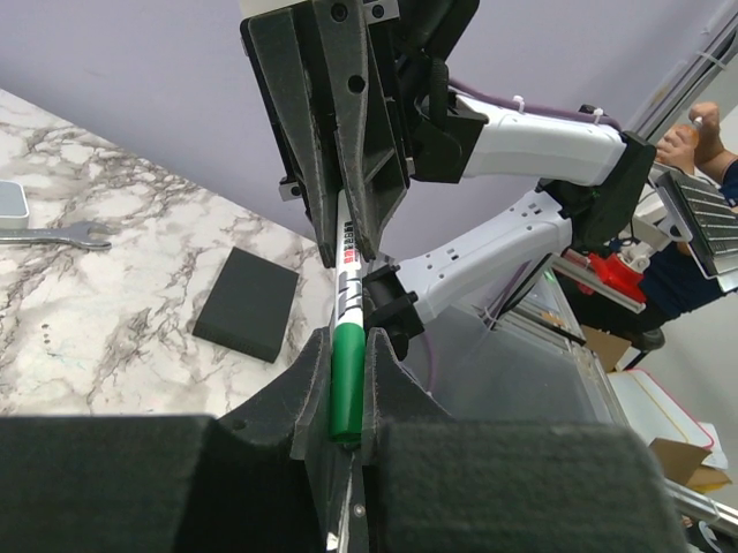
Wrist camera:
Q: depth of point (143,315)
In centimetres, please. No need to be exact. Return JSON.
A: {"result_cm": 50}
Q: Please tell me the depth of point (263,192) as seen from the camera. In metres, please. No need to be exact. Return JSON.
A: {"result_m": 0.79}
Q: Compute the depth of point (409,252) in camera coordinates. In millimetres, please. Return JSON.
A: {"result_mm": 838}
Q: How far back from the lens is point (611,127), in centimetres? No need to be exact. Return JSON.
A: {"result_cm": 45}
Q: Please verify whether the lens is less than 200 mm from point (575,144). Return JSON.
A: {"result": false}
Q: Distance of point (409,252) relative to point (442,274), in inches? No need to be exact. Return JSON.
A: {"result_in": 14}
